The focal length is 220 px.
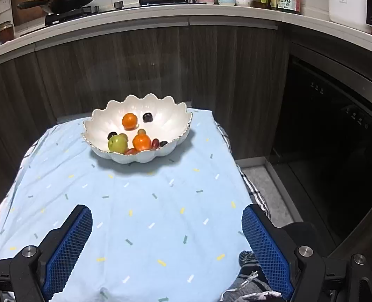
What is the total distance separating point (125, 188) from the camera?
1.419 feet

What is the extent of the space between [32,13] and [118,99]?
0.914 m

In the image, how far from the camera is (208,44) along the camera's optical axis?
0.717 m

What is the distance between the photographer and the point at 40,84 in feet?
2.253

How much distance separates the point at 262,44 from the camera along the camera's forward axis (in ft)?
2.409

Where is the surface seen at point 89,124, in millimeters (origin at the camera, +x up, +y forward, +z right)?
(72, 532, -258)

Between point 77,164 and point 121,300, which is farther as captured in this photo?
point 77,164

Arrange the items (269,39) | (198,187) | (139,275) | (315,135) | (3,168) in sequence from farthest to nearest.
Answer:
(3,168) → (269,39) → (315,135) → (198,187) → (139,275)

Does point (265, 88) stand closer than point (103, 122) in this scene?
No

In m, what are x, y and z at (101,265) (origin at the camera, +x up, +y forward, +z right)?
(-0.184, 0.289, -0.130)

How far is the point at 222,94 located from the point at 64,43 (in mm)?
645

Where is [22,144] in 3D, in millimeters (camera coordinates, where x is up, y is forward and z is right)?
(26, 835, -794)

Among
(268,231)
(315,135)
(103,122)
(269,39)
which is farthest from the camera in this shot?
(269,39)

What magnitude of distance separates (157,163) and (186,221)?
0.172 meters

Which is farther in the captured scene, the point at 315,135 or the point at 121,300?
the point at 315,135

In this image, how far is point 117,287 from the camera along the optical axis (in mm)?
262

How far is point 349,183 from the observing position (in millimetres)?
509

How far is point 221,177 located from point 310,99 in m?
0.487

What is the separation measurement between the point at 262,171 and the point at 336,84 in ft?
2.292

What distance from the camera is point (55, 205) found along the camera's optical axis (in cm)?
38.0

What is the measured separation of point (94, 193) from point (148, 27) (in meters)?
0.568

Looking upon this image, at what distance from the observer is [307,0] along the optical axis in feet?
2.144

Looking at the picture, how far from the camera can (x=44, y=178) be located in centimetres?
44.2
